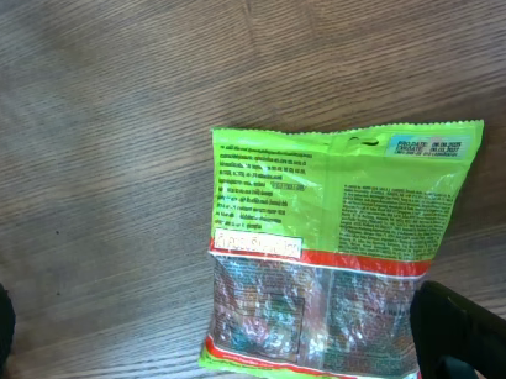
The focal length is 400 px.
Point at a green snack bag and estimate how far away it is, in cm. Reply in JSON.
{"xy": [335, 200], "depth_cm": 22.1}
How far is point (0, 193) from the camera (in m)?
0.280
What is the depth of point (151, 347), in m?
0.278
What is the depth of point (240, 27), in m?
0.244
